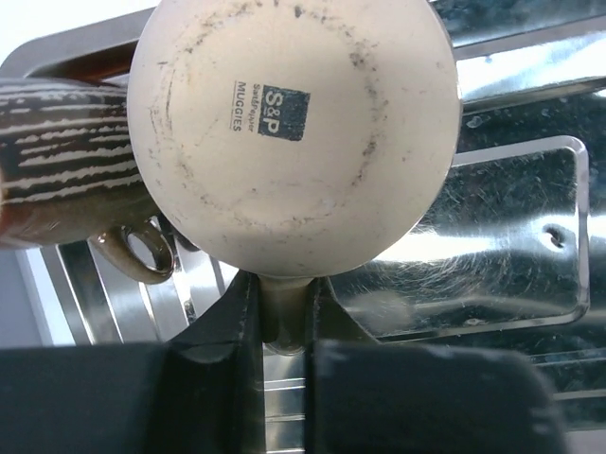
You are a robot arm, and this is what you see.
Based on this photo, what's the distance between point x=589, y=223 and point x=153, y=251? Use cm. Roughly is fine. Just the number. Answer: 20
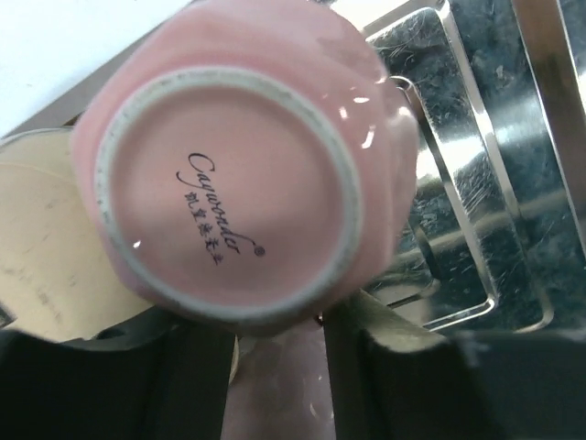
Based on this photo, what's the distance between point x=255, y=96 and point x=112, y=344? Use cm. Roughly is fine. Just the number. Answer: 5
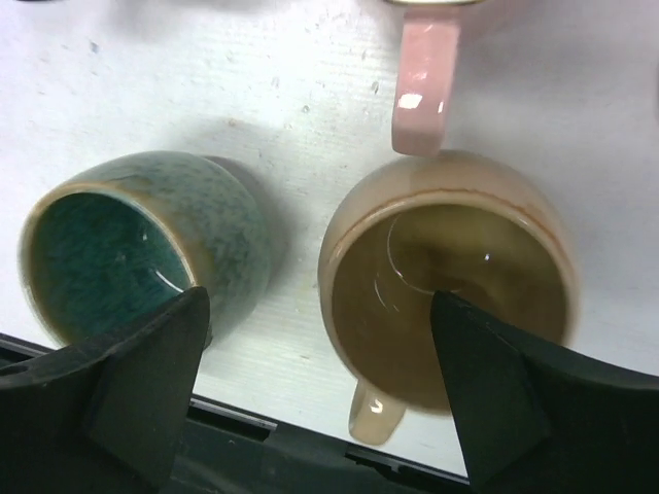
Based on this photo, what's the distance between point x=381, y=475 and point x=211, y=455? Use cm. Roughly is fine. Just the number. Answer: 13
